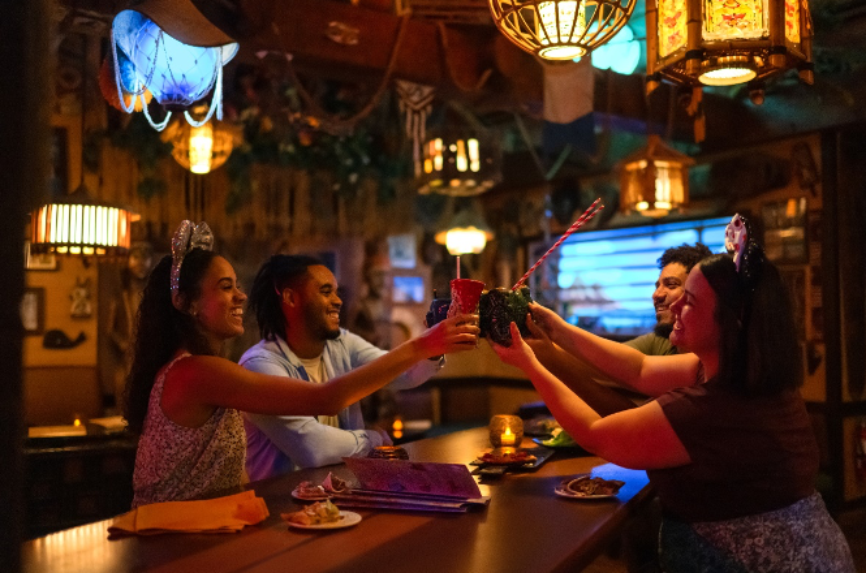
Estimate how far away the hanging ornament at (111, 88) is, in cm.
343.0
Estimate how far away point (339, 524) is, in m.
2.00
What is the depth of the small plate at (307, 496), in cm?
226.8
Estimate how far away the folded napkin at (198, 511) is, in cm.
198.4
